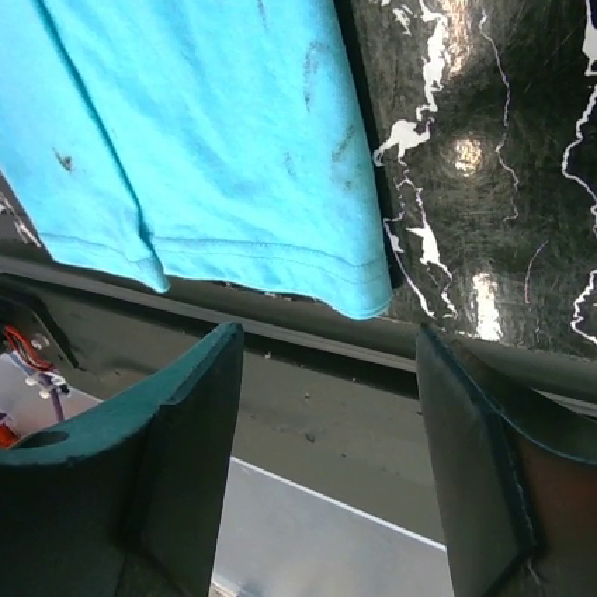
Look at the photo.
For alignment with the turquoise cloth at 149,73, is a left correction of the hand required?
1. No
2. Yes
2
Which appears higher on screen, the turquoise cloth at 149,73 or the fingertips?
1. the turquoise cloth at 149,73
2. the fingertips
1
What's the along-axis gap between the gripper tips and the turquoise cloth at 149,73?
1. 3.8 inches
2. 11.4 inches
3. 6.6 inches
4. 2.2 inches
1
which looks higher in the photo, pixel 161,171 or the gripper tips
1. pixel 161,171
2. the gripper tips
1
